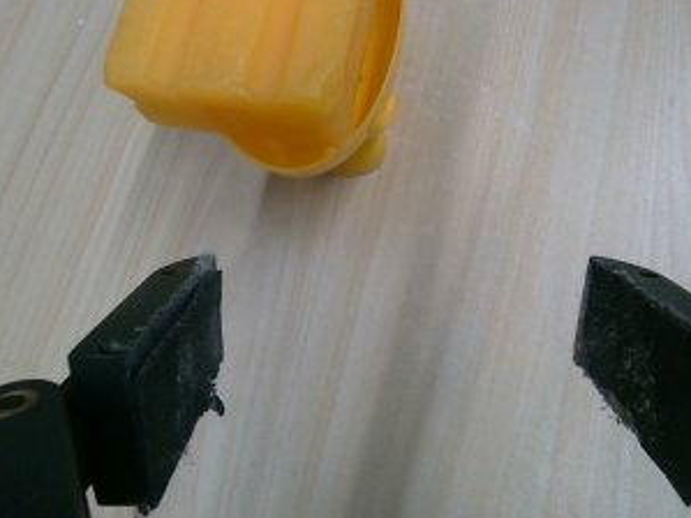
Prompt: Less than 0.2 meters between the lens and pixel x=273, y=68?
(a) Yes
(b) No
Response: a

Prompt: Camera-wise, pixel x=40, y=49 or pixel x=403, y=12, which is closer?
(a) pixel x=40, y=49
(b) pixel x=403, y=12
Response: b

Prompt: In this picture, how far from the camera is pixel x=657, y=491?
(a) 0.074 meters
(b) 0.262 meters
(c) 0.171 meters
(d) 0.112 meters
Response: c

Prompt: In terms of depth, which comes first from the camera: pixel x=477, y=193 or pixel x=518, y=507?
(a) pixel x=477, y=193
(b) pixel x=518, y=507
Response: b

